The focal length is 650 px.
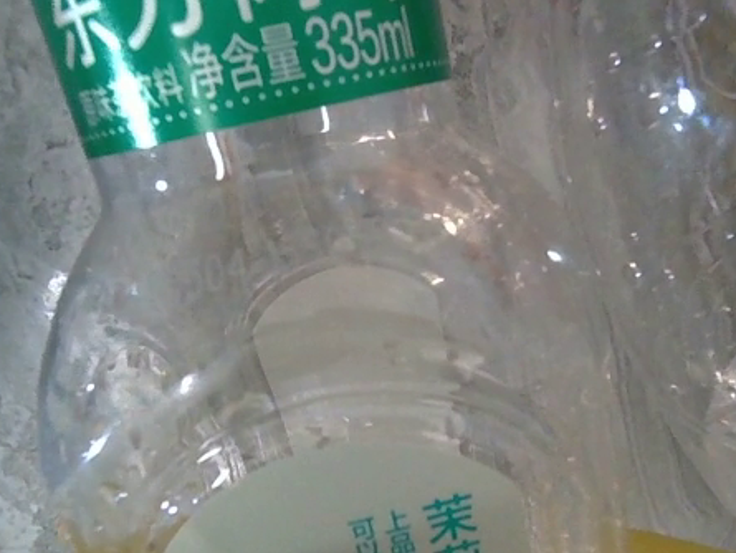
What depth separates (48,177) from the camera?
0.10m

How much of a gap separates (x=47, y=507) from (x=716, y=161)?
0.13m

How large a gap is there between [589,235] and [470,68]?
34mm

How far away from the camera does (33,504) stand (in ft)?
0.38

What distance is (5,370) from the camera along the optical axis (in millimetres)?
109

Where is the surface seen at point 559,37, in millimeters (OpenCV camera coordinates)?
(30, -37, 100)

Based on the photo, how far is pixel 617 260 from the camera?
0.359ft

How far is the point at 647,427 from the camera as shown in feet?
0.39

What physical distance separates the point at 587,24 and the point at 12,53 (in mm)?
85

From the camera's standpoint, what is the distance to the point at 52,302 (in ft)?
0.35

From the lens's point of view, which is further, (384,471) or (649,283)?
(649,283)

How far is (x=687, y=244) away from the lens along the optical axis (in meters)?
0.11

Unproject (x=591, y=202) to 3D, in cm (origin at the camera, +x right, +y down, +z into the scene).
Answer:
(3.7, -1.2, 10.7)

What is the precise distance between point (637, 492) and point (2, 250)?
0.12 meters

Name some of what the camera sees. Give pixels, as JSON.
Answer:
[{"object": "green-labelled bottle", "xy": [334, 414]}]

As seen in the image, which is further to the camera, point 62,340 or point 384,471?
point 62,340

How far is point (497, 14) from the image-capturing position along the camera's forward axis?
98 millimetres
